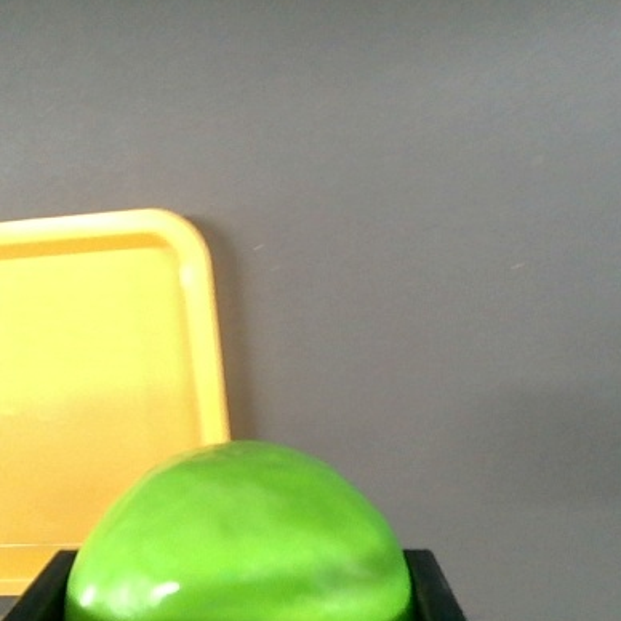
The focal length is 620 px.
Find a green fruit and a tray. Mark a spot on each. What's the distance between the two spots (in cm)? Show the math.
Green fruit: pixel (237, 607), depth ~ 12.1 cm
Tray: pixel (204, 319), depth ~ 39.1 cm
Difference across the image ~ 8.3 cm
Depth difference = 39.1 - 12.1 = 27.0 cm
Straight-line distance = sqrt(difference across the image**2 + depth difference**2) = sqrt(8.3**2 + 27.0**2) = 28.2 cm
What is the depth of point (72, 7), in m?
0.38
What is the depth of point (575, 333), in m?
0.40
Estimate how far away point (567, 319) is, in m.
0.40
